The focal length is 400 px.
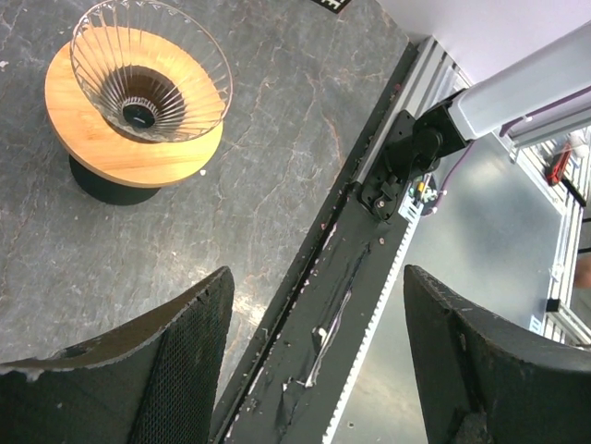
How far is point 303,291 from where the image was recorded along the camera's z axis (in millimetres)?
501

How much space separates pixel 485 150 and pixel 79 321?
2.388 ft

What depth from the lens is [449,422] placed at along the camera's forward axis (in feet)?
0.305

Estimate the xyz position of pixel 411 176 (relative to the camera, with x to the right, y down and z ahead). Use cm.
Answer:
(17.3, -6.8, 58.3)

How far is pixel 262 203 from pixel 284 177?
0.165 feet

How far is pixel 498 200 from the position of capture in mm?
755

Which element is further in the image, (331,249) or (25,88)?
(331,249)

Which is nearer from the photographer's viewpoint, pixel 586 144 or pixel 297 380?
pixel 297 380

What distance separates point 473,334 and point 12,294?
39.6 centimetres

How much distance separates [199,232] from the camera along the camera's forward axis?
0.450 metres

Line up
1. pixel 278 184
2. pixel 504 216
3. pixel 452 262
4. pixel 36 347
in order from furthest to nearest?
pixel 504 216 → pixel 452 262 → pixel 278 184 → pixel 36 347

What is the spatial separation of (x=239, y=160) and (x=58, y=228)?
0.669 feet

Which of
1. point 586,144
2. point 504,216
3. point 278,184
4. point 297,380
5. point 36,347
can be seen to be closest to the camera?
point 36,347

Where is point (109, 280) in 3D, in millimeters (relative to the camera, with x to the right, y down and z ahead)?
(-179, 57, 397)

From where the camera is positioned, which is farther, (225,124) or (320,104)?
(320,104)

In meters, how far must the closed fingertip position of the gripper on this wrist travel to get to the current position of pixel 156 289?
0.311

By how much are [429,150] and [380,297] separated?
21.3 centimetres

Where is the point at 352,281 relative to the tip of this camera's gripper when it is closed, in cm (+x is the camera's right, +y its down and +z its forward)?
(6.9, 6.2, 38.9)

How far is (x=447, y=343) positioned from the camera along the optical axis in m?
0.094

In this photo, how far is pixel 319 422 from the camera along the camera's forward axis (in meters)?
0.473

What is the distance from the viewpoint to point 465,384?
83 mm

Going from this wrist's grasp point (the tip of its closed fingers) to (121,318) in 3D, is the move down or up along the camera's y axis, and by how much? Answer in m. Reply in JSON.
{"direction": "down", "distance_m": 0.074}

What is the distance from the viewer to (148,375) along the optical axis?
76mm

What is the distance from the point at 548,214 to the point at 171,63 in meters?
0.850

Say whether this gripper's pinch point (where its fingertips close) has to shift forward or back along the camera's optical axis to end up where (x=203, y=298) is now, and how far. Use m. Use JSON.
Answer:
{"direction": "back", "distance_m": 0.039}

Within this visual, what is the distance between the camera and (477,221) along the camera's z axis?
707 mm

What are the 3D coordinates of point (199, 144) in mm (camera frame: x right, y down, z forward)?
(-73, -60, 315)
